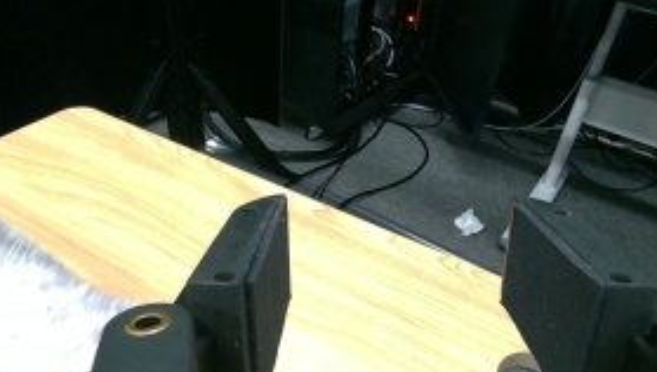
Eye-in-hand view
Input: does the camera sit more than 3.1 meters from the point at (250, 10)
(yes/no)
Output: No
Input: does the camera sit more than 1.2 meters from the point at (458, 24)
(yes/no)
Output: Yes
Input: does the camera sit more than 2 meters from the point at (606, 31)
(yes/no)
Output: No
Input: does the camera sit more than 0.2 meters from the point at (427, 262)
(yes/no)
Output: Yes
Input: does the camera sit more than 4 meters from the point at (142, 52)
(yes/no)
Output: No
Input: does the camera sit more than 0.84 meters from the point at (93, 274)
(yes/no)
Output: No
